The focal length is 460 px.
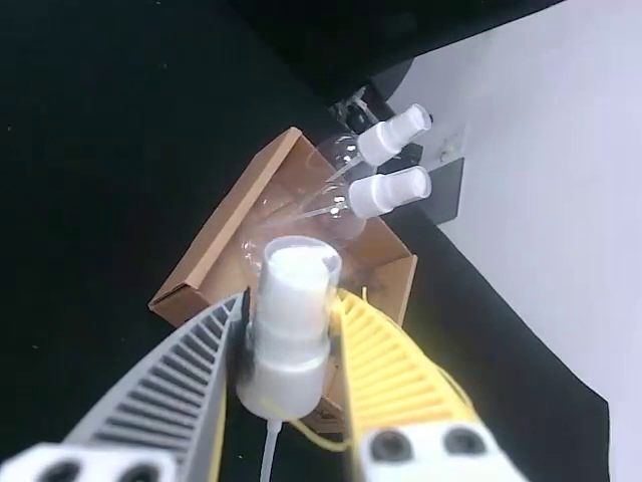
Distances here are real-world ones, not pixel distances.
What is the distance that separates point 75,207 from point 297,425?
19.7cm

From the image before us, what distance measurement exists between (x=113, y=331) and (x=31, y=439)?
0.202ft

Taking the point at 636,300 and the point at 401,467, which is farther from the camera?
the point at 636,300

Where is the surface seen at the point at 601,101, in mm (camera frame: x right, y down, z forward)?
(673, -309, 1056)

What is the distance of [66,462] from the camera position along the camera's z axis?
0.226 ft

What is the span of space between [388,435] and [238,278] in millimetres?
245

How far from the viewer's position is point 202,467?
8.2 cm

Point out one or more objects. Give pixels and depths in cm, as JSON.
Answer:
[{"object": "cardboard box", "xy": [216, 236], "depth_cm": 25.8}]

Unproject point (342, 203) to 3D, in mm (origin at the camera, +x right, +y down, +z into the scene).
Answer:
(19, -19, 269)

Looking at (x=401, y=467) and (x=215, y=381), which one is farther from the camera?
(x=215, y=381)

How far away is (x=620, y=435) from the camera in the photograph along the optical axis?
2.457 ft

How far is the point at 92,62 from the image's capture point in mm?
296

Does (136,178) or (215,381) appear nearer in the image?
(215,381)

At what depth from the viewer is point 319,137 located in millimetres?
431

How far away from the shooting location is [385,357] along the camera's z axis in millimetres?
103

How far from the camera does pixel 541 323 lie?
3.157 ft

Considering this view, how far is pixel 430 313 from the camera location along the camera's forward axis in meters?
0.464

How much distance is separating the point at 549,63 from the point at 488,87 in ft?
0.715
